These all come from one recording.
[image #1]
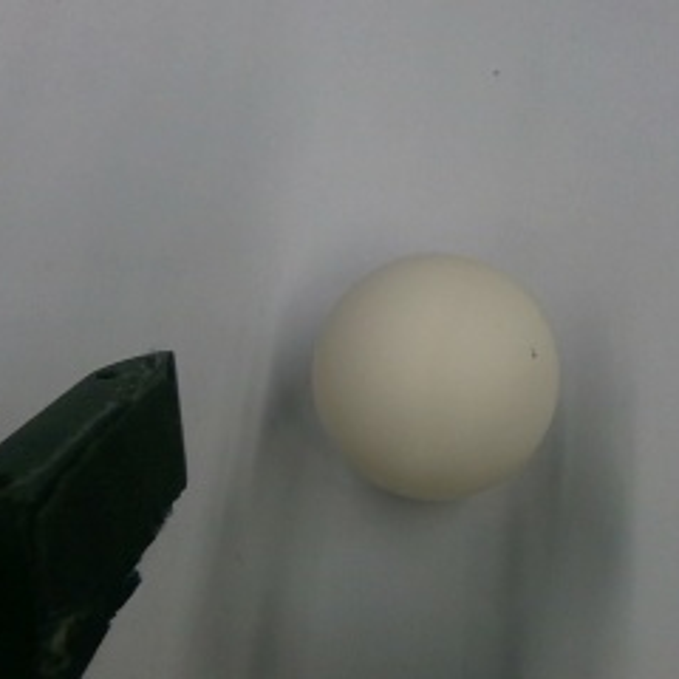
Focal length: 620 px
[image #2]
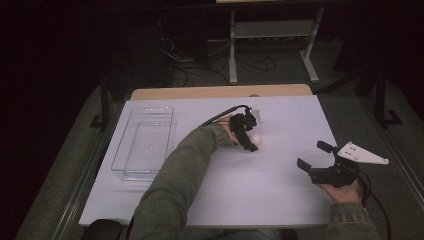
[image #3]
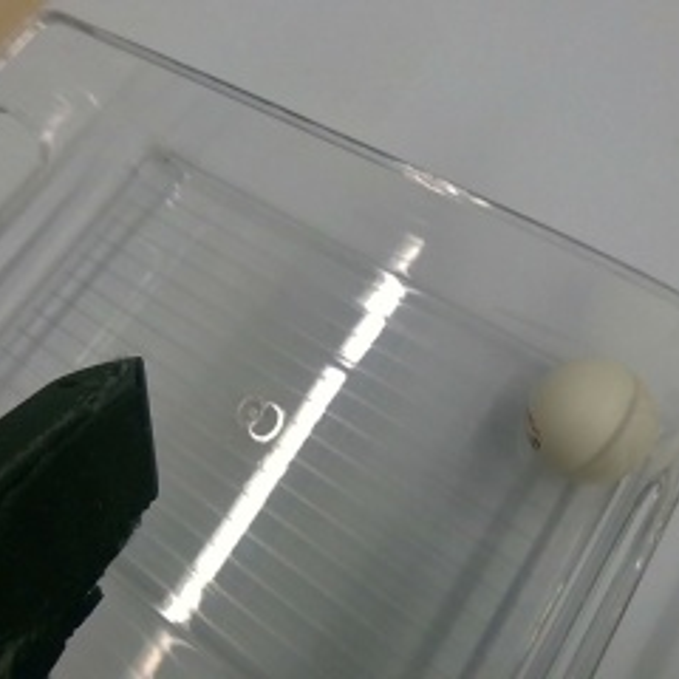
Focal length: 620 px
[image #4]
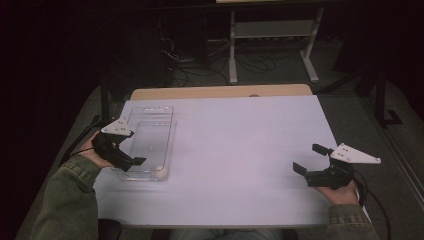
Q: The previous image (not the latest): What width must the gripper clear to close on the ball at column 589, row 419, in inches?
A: My estimate is 1.5 inches.
